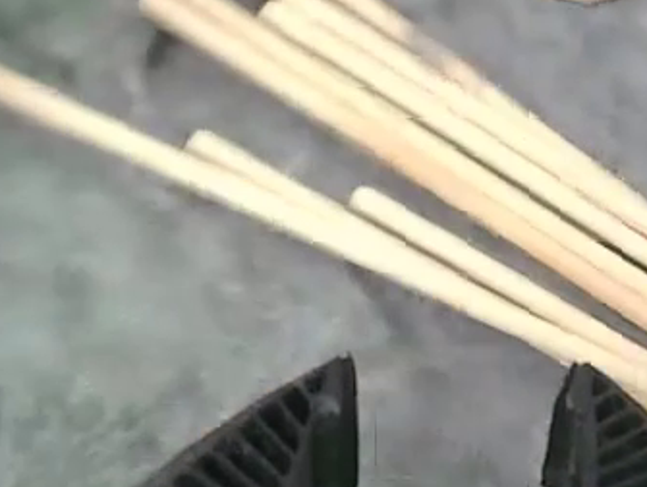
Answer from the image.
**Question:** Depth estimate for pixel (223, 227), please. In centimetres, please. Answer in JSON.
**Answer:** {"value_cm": 17.8}

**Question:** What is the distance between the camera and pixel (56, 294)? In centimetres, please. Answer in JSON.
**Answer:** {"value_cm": 16.9}

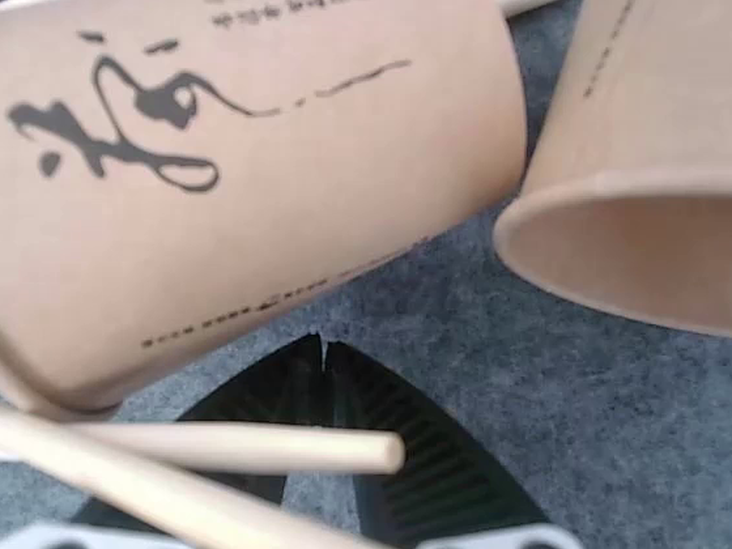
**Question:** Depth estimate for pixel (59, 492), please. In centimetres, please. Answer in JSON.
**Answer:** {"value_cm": 14.2}

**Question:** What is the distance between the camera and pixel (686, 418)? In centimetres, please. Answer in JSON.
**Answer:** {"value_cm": 12.7}

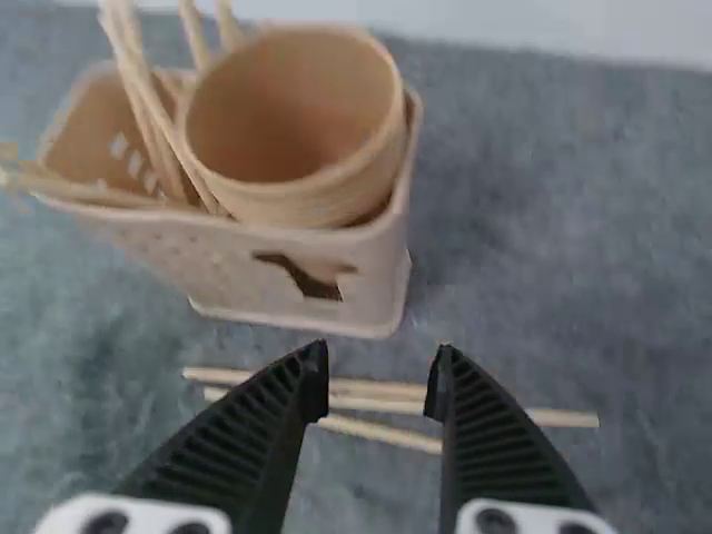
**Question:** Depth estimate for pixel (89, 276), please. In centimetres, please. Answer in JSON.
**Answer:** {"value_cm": 36.4}

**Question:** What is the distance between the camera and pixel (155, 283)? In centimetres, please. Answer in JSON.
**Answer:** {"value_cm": 35.5}

